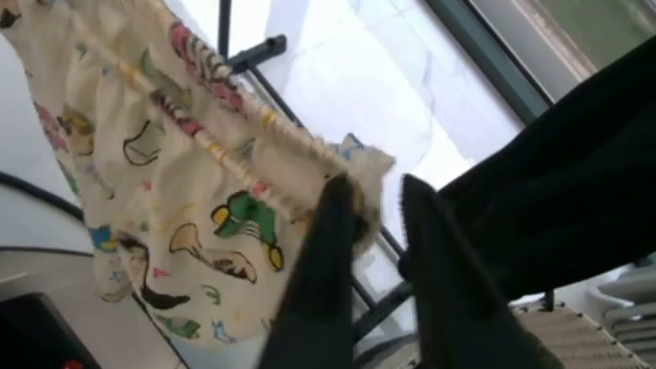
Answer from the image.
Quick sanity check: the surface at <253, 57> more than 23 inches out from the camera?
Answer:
Yes
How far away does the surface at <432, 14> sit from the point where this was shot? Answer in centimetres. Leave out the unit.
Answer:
136
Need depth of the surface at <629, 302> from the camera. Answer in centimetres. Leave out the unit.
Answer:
109
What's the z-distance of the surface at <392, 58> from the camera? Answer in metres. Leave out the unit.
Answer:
1.28
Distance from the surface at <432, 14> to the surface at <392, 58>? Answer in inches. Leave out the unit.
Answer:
9
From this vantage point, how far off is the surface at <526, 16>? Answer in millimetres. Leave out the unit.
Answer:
1190
